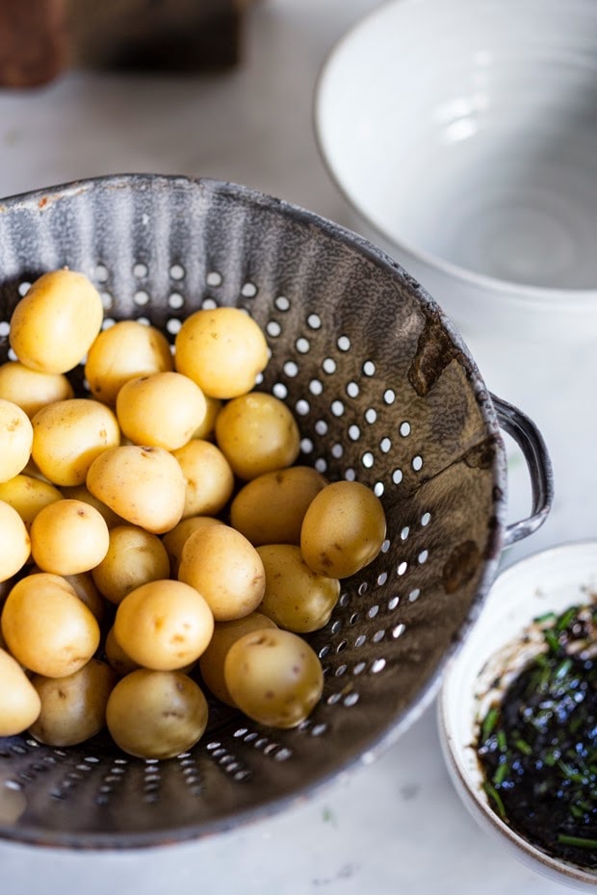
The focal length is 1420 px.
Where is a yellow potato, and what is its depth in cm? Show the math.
Location: (156, 713)
Edges: (106, 715), (207, 712)
Apparent size = √((207 - 106)² + (715 - 712)²) = 101 px
Real size ≈ 3.9 cm
Depth = focal length × real size / apparent size = 1420 × 3.9 / 101 = 54.8 cm
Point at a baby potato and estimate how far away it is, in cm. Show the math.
Location: (56, 321)
Edges: (31, 369), (82, 273)
Apparent size = √((82 - 31)² + (369 - 273)²) = 109 px
Real size ≈ 4.5 cm
Depth = focal length × real size / apparent size = 1420 × 4.5 / 109 = 58.6 cm
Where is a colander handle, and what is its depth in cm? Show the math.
Location: (533, 464)
Edges: (516, 408), (535, 529)
Apparent size = √((535 - 516)² + (529 - 408)²) = 122 px
Real size ≈ 4.8 cm
Depth = focal length × real size / apparent size = 1420 × 4.8 / 122 = 55.9 cm
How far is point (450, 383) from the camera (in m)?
0.555
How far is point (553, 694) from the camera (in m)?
0.659
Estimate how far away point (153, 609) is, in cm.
53.9
